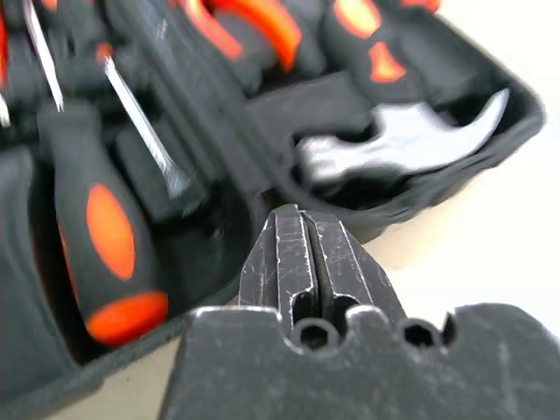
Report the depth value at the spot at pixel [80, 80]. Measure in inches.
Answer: Estimated at 5.9 in.
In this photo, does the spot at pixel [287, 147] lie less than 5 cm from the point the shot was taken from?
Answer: No.
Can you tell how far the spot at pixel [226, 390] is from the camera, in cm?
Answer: Looks like 4.1 cm.
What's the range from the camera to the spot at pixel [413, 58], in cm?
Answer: The depth is 16.4 cm.
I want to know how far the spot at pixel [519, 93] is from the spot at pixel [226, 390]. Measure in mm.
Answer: I'd say 173 mm.
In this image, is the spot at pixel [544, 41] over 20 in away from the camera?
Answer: No.
